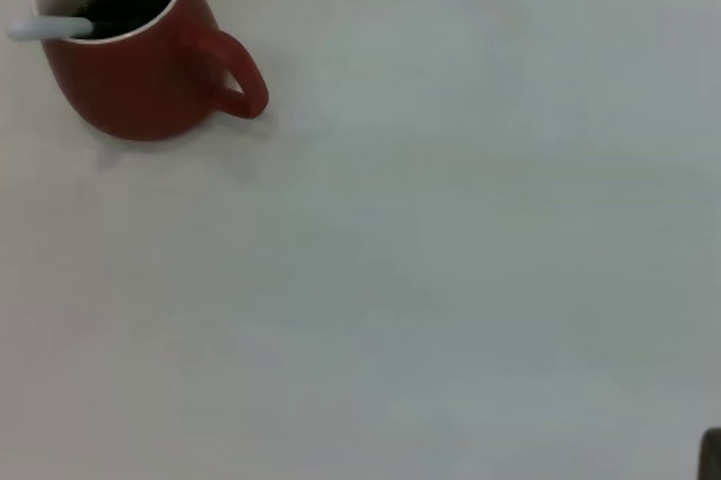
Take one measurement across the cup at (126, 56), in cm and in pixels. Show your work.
Real size ~ 9.5 cm
Edge pixels: (68, 98), (205, 0)
Size in the image = sqrt((205 - 68)**2 + (98 - 0)**2) = 168 px
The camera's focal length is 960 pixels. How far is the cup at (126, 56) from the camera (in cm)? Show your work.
Depth = focal length * real size / size in the image = 960 * 9.5 / 168 = 54.3 cm
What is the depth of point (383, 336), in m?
0.514
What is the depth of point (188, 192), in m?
0.556
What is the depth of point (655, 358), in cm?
51.0
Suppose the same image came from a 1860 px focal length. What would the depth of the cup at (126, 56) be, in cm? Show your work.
Depth = focal length * real size / size in the image = 1860 * 9.5 / 168 = 105.2 cm
